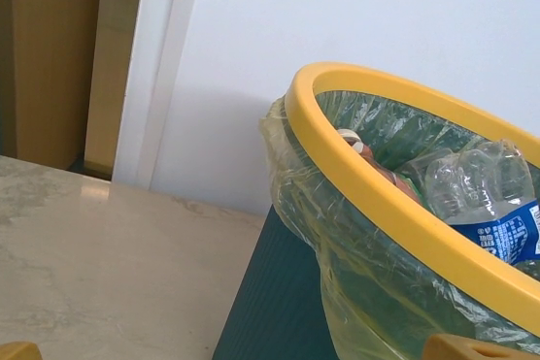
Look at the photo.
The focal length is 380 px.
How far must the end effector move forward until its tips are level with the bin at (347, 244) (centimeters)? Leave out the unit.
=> 7
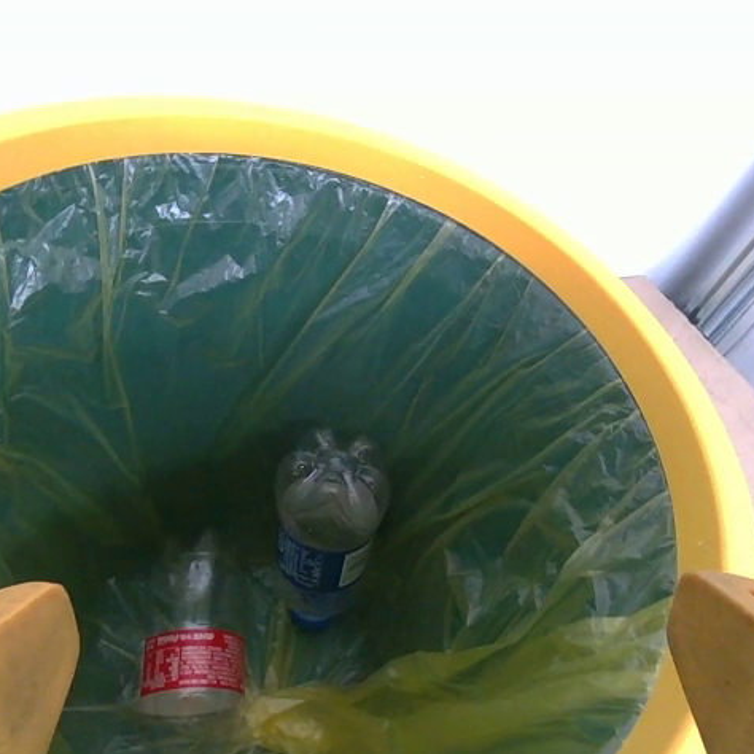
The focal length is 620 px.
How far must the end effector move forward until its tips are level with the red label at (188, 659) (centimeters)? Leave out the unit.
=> 16
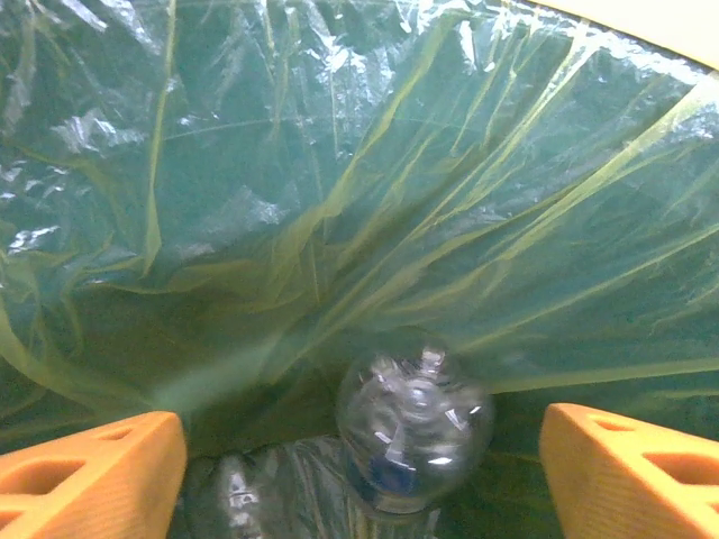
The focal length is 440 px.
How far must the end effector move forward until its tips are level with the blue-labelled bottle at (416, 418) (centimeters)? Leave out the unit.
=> 2
